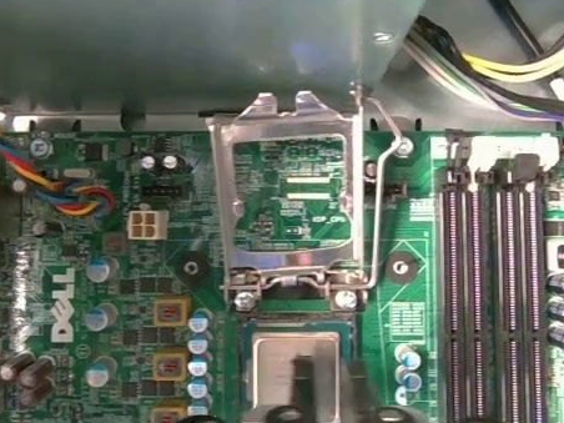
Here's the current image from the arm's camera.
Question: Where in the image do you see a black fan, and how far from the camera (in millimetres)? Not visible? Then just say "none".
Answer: none

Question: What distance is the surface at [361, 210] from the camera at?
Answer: Seen from the camera, the surface at [361, 210] lies at a depth of 161 mm.

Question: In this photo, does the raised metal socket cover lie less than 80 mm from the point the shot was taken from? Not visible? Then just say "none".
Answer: nope

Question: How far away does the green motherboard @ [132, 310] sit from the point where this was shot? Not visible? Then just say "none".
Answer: The z-distance from the camera to the green motherboard @ [132, 310] is 179 mm.

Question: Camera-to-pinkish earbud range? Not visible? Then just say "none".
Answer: none

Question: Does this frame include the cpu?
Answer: yep

